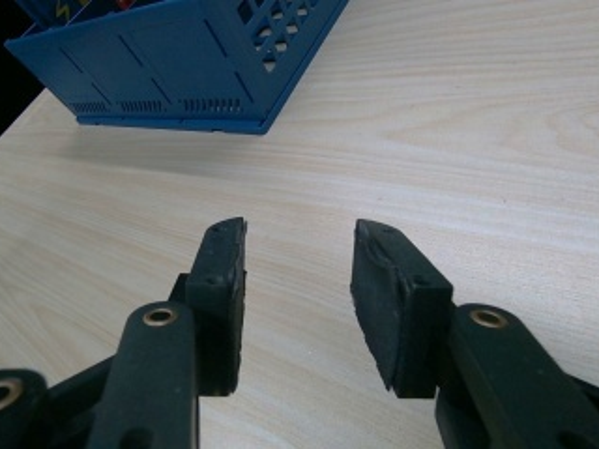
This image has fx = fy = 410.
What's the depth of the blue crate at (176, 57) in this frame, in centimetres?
25.2 centimetres.
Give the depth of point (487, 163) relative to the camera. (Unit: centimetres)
19.6 centimetres.
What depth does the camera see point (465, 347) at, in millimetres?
66 millimetres.
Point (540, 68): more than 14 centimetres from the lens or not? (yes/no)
Yes.
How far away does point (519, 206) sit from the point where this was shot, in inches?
7.1 inches.
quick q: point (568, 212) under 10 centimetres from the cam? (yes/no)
No.
